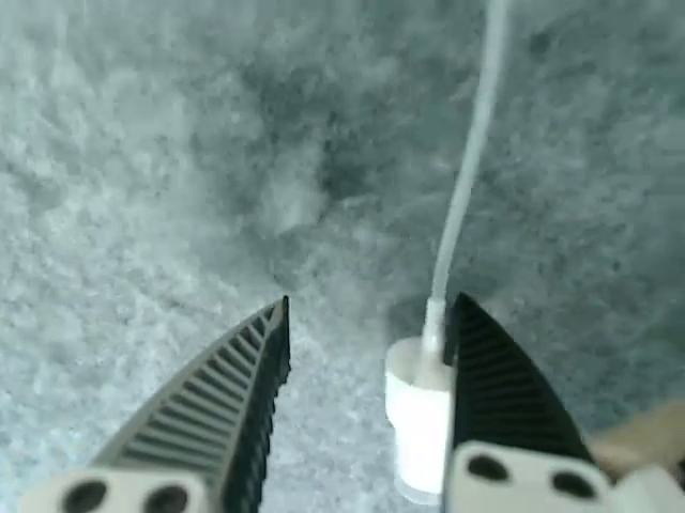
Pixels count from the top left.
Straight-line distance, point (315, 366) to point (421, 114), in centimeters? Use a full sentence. The distance separating point (315, 366) and point (421, 114) is roughly 7.3 cm.
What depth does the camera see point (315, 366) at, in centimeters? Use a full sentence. The range from the camera to point (315, 366) is 13.7 cm.
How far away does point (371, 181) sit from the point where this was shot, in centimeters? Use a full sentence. The depth of point (371, 181) is 11.6 cm.
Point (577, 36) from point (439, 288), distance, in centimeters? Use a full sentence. Point (439, 288) lies at a distance from point (577, 36) of about 6.3 cm.
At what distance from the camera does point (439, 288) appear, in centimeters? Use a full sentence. Point (439, 288) sits 12.5 cm from the camera.
